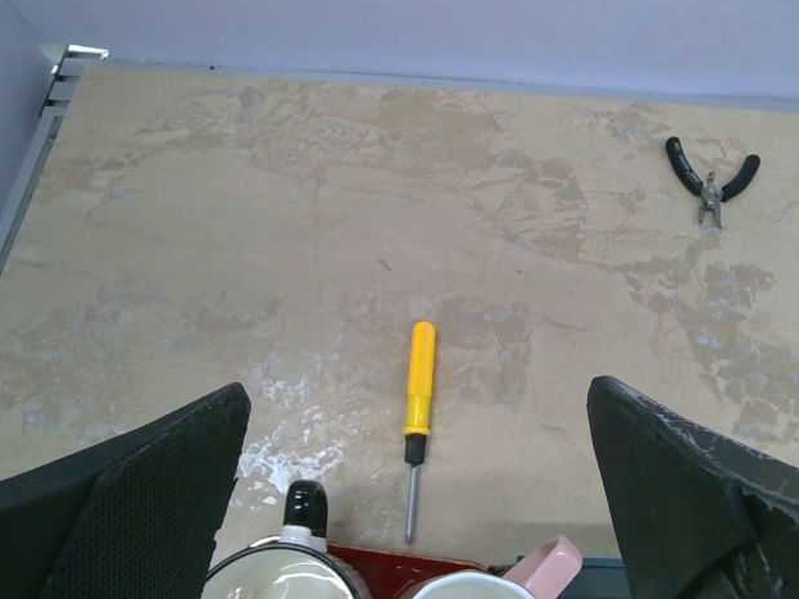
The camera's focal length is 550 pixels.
Horizontally, is the gripper to the left or right of the yellow screwdriver at 421,355 in the frame? Return JSON.
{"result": "right"}
Is the yellow screwdriver at 421,355 found to the left or right of the pink cup handle at 545,570 in this wrist-cam image? Return JSON.
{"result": "left"}
Which way does the pink cup handle at 545,570 need to move relative to the camera to reach the yellow screwdriver at 421,355, farther or closer? Return JSON.
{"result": "farther"}
